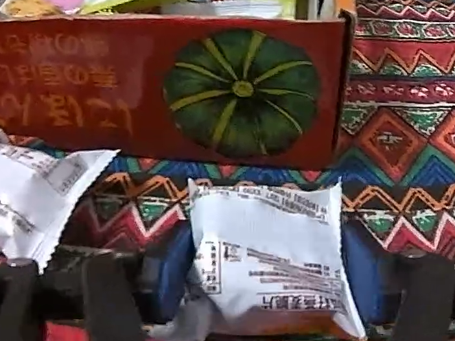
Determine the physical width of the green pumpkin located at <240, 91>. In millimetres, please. About 57 millimetres, judging by the image.
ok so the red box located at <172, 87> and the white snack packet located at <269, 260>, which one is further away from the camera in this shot The more distant is the red box.
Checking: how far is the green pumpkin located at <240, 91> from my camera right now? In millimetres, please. 180 millimetres, roughly.
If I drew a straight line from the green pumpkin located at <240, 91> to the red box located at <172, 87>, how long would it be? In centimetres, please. Roughly 2.7 centimetres in a straight line.
